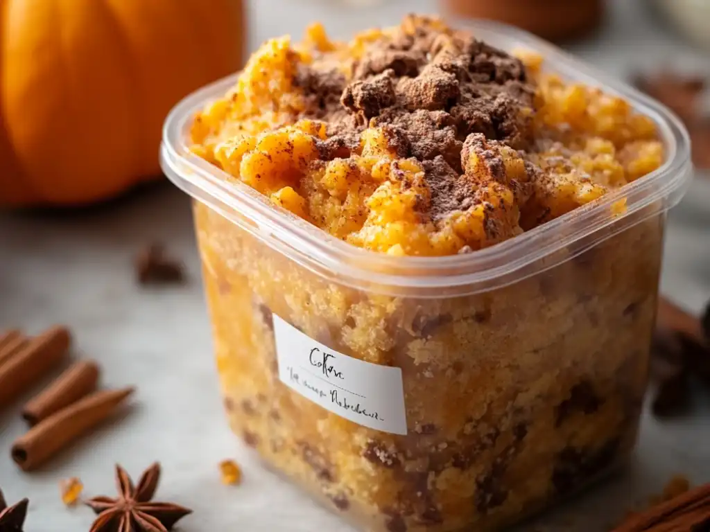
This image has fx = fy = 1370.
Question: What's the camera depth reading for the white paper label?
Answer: 361 millimetres

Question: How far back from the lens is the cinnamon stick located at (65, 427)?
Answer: 430 millimetres

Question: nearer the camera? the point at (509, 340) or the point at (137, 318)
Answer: the point at (509, 340)

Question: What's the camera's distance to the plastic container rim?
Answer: 335 millimetres

